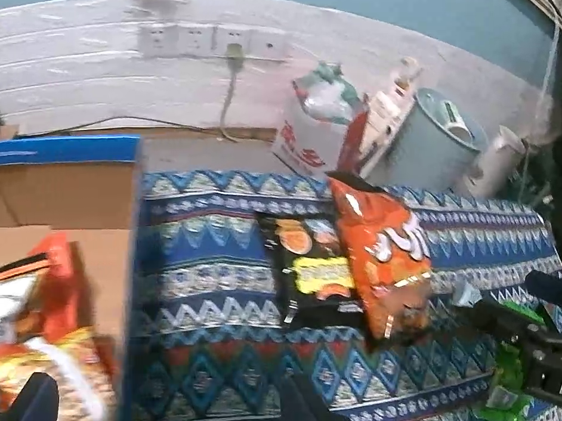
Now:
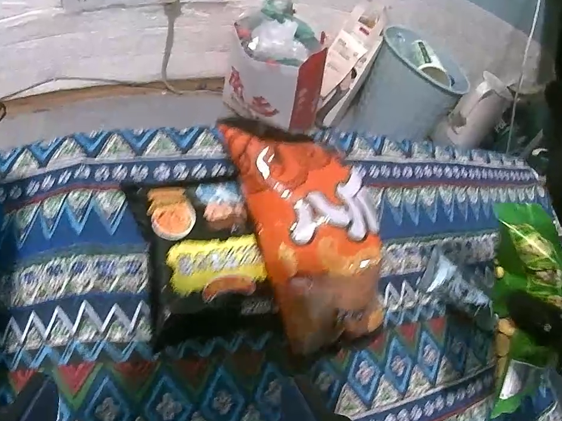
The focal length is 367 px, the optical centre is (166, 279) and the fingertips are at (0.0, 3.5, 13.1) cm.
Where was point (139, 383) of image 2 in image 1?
[271, 358]
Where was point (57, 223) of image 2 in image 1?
[201, 237]
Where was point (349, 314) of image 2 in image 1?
[413, 313]
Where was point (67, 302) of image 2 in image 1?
[216, 296]
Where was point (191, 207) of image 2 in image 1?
[307, 233]
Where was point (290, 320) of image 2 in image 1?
[373, 316]
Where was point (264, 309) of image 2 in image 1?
[355, 309]
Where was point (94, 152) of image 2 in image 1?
[223, 186]
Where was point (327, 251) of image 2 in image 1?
[398, 268]
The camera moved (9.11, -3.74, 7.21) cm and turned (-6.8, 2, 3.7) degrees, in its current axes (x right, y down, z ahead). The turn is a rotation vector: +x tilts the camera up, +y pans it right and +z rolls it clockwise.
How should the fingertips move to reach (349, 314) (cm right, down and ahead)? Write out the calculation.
Match in image 1: (413, 313)
Lens distortion: large, but it has little effect on this depth
Corrected for the turn = (413, 313) rotated by (6.8, -2, -3.7) degrees = (395, 254)
Parallax in y = 254 - 314 = -60 px
Pixels from centre = 254 - 279 = -25 px
Depth = (focal length × move down - pixels from centre × move ahead) / parallax = (367 × (-3.74) - (-25) × 7.21) / (-60) = (-1372.58 - (-180.25)) / (-60) = -1192.33 / (-60) = 19.9 cm
Right of the camera ≈ 11.0 cm
Down from the camera ≈ 2.1 cm
From the fingertips = (right, down, depth) - fingertips = (11.0, 2.1, 19.9) - (0.0, 3.5, 13.1) = (11.0, -1.4, 6.8) cm
Would the fingertips close on that exact spot? no
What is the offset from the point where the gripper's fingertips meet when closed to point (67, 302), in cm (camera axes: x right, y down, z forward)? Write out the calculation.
Match in image 1: (216, 296)
Lens distortion: small
Corrected for the turn = (216, 296) rotated by (6.8, -2, -3.7) degrees = (203, 250)
Parallax in x = 203 - 67 = 136 px
Pixels from centre = 203 - 166 = 37 px
Depth = (focal length × move right - pixels from centre × move ahead) / parallax = (367 × 9.11 - 37 × 7.21) / 136 = (3343.37 - 266.77) / 136 = 3076.6 / 136 = 22.6 cm
Right of the camera ≈ -6.3 cm
Down from the camera ≈ 1.4 cm
From the fingertips = (right, down, depth) - fingertips = (-6.3, 1.4, 22.6) - (0.0, 3.5, 13.1) = (-6.3, -2.1, 9.5) cm
Would the fingertips close on that exact spot? no
